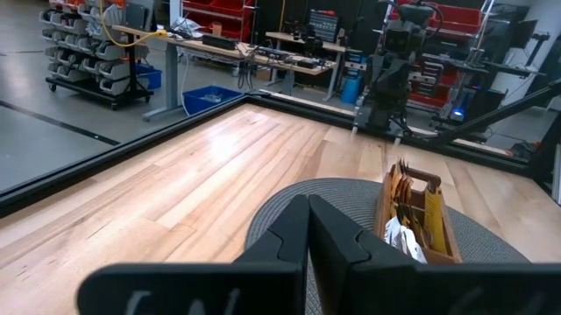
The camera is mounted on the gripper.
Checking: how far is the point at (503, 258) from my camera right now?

371 mm

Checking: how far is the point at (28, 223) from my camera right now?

295 mm

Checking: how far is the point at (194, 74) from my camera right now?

4101 mm

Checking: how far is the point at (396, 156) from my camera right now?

630 mm

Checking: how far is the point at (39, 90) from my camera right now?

2912 mm

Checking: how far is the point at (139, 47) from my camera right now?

2842 mm

